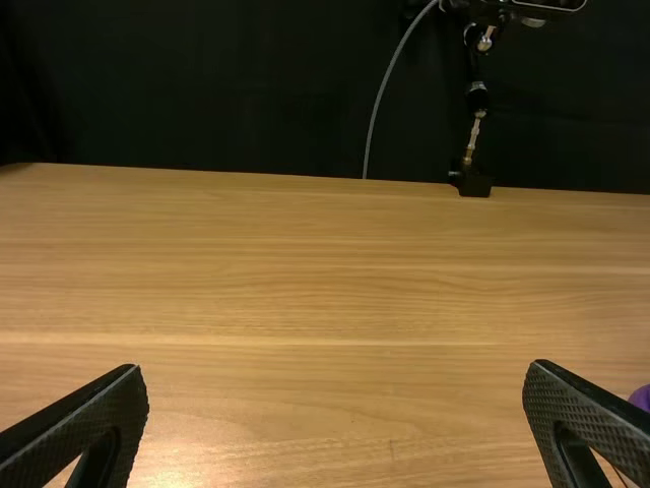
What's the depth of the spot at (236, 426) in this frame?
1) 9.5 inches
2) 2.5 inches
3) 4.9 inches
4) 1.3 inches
1) 9.5 inches
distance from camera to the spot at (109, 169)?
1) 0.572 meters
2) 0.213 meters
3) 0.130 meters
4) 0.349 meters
1) 0.572 meters
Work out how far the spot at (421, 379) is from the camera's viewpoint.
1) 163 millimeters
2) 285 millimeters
2) 285 millimeters
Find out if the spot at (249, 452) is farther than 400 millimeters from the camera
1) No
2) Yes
1) No
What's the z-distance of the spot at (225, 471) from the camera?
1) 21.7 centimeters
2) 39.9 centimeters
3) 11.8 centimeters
1) 21.7 centimeters
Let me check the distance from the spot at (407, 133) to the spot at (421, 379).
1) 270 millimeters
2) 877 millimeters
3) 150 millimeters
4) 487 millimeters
4) 487 millimeters
